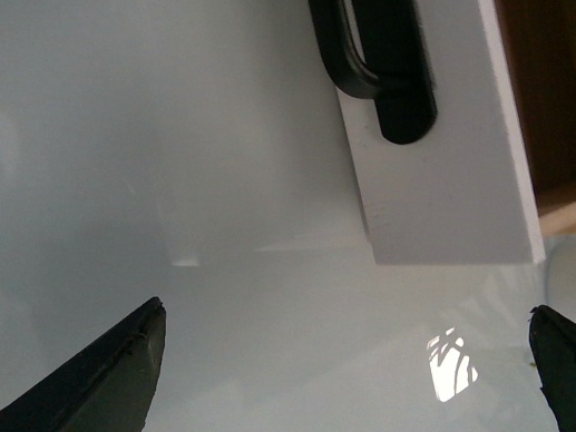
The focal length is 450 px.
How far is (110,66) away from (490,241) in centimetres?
23.3

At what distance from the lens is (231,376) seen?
29.4 cm

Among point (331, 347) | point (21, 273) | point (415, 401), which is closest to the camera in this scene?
point (21, 273)

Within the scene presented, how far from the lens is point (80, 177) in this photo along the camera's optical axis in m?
0.255

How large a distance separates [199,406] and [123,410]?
21.5 centimetres

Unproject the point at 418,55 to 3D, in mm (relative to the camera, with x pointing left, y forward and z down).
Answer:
(-48, 162, -60)

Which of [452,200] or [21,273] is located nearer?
[452,200]

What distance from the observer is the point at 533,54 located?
28.6 centimetres

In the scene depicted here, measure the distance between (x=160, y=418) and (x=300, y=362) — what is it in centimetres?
10.4

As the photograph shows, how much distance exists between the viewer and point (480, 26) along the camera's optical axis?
0.144 metres

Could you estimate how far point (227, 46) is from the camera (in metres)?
0.315

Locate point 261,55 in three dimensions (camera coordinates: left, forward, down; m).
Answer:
(0.020, 0.329, -0.119)

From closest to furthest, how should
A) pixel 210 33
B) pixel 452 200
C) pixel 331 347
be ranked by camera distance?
pixel 452 200, pixel 210 33, pixel 331 347

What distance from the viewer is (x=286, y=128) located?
336 millimetres

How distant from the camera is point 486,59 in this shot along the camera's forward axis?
145mm

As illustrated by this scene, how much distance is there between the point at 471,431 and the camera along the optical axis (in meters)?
0.431

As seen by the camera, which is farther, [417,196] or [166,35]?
[166,35]

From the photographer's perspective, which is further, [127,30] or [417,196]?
[127,30]

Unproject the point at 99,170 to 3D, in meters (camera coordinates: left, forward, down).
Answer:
(0.108, 0.261, -0.026)

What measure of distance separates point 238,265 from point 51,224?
115mm

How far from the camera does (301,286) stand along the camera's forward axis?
0.331m

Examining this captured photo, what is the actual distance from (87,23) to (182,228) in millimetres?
132

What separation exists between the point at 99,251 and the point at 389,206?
16.5cm
